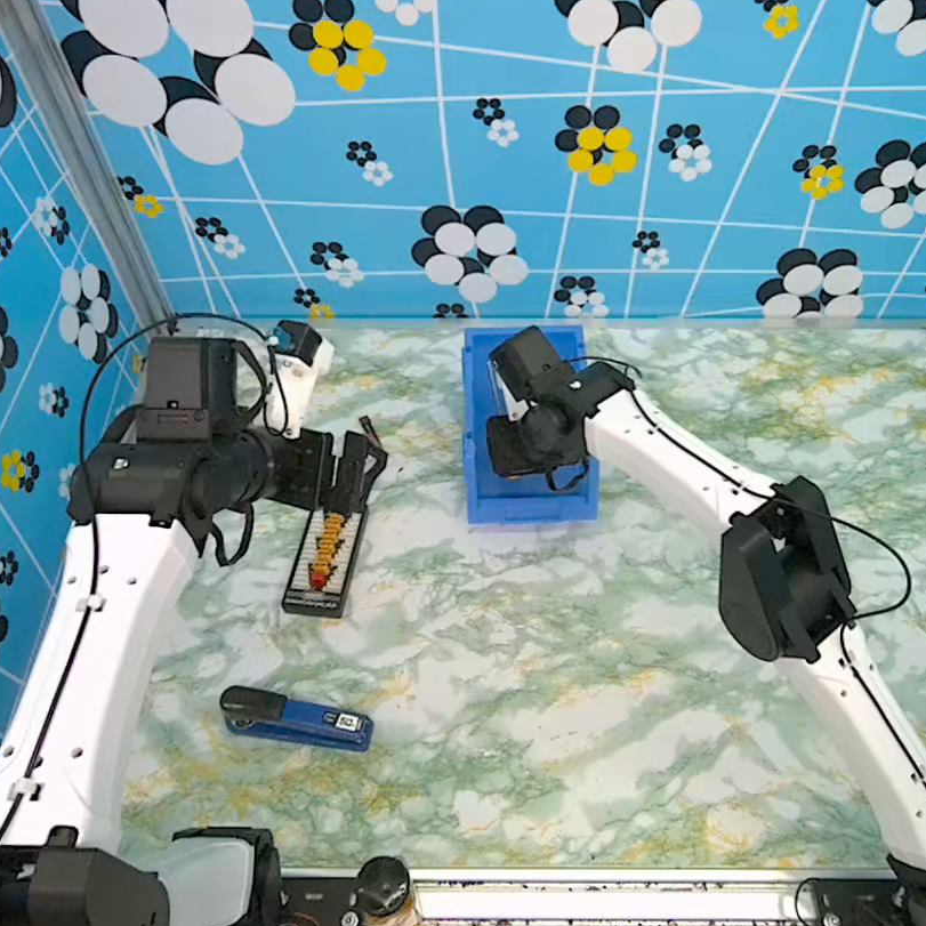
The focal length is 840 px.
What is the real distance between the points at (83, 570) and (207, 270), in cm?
79.9
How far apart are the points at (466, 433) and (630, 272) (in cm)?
39.1
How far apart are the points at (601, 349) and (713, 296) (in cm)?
18.9
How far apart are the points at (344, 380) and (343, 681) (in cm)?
42.7
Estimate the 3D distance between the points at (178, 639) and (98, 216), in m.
0.548
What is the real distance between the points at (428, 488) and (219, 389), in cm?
48.1
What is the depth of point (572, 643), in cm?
92.3
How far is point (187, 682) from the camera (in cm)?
89.6
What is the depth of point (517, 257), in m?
1.184
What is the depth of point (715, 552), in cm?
99.0
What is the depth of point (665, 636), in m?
0.927
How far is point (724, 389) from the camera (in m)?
1.154
